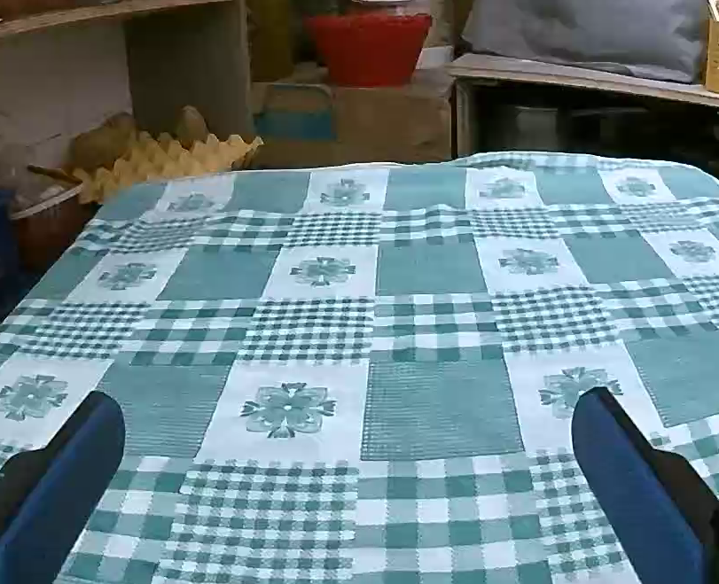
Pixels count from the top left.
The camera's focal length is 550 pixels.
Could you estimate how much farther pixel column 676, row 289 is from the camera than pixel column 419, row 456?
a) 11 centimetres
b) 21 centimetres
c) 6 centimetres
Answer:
a
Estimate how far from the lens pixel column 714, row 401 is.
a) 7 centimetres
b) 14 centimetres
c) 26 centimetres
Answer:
c
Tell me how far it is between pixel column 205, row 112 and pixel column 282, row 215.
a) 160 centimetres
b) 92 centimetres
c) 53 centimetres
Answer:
c
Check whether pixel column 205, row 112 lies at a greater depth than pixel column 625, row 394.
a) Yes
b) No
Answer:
a
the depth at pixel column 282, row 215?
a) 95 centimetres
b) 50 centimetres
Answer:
b
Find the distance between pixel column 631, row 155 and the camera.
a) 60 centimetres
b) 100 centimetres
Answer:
b
